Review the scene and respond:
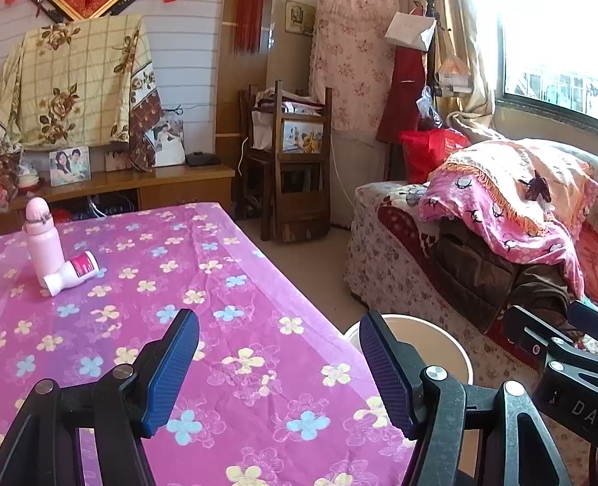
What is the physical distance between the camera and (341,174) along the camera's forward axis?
178.8 cm

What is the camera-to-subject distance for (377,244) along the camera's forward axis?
1.023 m

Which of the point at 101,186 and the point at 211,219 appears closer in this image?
the point at 211,219

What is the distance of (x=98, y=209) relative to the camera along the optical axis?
4.291 ft

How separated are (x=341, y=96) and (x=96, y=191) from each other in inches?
59.58

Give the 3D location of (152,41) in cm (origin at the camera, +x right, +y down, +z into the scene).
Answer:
(-84.7, -121.1, 126.5)

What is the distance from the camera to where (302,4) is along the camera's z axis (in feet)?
5.376

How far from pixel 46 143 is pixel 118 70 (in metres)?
0.574

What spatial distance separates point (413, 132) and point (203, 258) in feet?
3.320

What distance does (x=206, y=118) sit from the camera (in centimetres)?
166.2

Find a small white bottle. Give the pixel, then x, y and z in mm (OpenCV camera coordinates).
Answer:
(70, 274), at (-397, 55, 391)

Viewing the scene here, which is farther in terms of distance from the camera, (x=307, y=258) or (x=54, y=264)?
(x=307, y=258)

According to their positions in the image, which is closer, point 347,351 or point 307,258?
point 347,351

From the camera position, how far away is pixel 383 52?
1465 millimetres

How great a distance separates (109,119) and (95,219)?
3.068ft

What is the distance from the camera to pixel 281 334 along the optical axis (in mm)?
390

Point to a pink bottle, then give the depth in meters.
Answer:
(37, 238), 0.350 meters

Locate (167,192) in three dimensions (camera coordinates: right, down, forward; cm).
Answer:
(-69.3, -26.8, 141.3)

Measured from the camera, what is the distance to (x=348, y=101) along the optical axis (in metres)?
1.648
